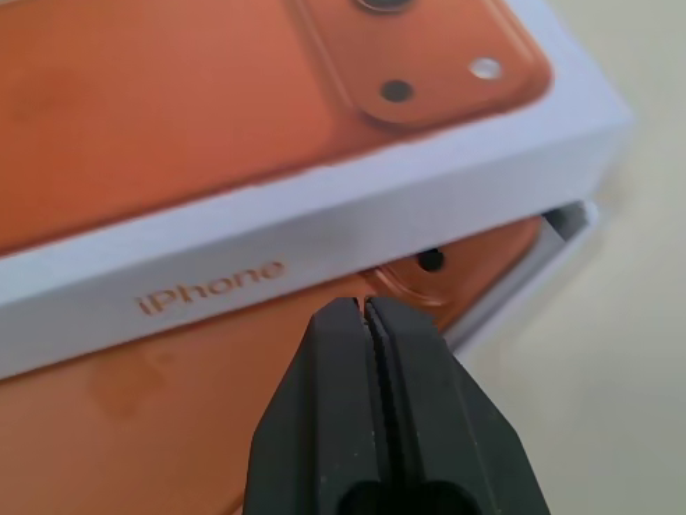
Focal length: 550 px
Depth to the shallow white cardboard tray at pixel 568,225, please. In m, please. Maybe 0.137 m.
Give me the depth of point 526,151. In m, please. It's roughly 0.109 m from the lens.
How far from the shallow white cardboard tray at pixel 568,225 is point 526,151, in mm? It comes to 37 mm.
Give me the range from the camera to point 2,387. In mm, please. It's roughly 108 mm from the lens.
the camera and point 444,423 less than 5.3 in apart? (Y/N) Y.
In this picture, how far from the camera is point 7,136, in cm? The depth is 11.1 cm.
